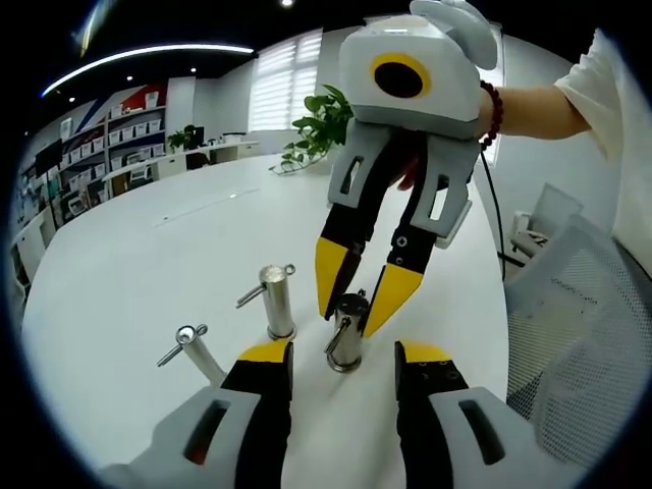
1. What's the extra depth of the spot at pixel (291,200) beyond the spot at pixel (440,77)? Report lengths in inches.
15.7
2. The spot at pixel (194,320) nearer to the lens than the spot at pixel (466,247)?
yes
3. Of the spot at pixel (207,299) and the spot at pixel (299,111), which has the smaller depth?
spot at pixel (207,299)
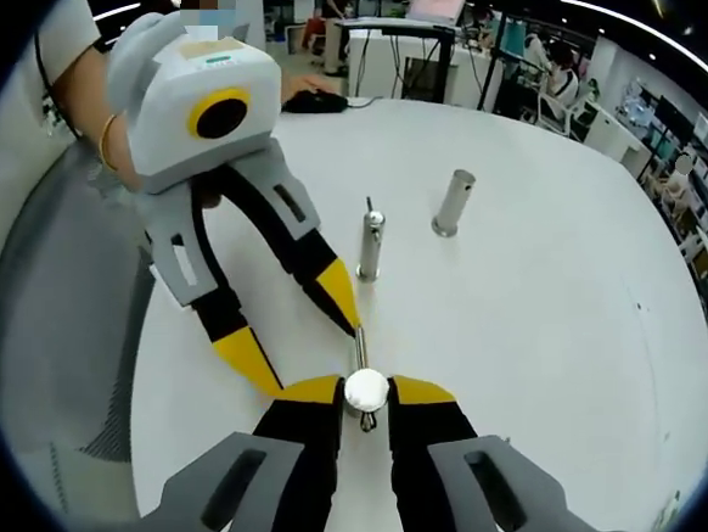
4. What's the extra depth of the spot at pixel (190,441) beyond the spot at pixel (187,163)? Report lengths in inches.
1.2
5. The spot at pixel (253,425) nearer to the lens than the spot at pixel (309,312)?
yes
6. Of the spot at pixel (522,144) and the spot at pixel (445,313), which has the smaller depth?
spot at pixel (445,313)
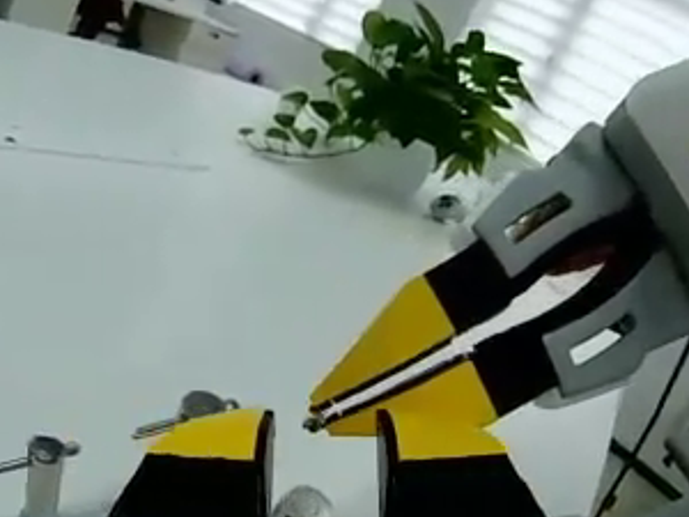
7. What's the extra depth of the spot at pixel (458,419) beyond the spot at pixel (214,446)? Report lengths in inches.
1.6
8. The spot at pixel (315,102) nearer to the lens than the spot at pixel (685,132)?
no
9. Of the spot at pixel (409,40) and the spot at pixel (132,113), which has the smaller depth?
spot at pixel (132,113)
